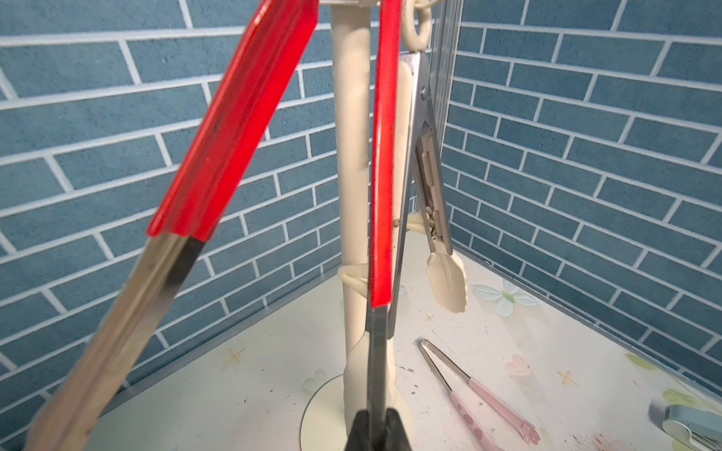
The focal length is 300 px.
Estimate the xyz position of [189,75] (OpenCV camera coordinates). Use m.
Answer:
(-0.182, -0.149, 0.343)

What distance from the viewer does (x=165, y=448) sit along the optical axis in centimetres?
35.9

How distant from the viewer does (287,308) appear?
52.2 cm

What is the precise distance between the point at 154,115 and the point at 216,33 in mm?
105

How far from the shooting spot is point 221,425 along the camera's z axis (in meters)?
0.377

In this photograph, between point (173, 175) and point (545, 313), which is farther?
point (545, 313)

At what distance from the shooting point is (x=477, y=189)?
2.087 feet

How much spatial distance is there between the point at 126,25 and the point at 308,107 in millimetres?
206

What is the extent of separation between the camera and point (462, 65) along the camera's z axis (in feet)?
1.876

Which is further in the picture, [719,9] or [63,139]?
[719,9]

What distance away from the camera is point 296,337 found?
0.476 m

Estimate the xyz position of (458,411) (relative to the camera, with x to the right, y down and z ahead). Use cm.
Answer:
(12.9, 22.9, 37.9)

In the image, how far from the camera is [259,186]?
17.79 inches

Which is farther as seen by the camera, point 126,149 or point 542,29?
point 542,29

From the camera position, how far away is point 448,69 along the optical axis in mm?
578

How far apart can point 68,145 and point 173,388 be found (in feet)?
0.987

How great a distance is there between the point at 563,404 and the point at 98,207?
1.997ft

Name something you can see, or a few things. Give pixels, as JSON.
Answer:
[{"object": "cream rack", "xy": [351, 162]}]
